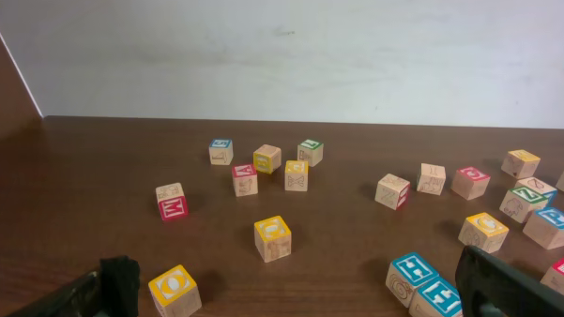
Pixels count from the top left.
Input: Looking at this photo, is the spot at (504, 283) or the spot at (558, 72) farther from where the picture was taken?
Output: the spot at (558, 72)
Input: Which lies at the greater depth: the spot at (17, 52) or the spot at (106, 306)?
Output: the spot at (17, 52)
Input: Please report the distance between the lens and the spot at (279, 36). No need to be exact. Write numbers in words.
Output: fifty-five centimetres
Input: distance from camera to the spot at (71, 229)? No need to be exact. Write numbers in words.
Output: thirty-six centimetres
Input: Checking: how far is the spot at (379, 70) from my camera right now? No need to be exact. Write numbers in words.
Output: fifty-six centimetres
